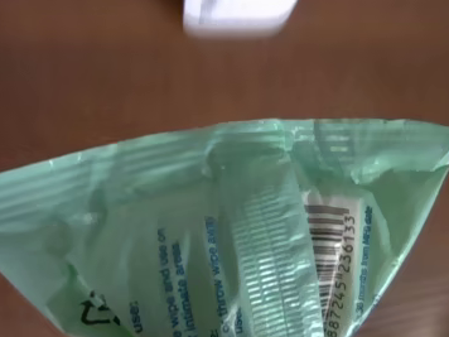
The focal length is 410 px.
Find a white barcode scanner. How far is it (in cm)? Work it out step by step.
Location: (232, 9)
Edges: (184, 10), (291, 10)
Size in the image = 291 - 184 = 107 px
Physical size: about 8.7 cm
Depth = focal length * physical size / size in the image = 410 * 8.7 / 107 = 33.3 cm
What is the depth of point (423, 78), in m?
0.41
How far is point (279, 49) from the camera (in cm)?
35.8
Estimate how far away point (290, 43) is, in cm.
36.2
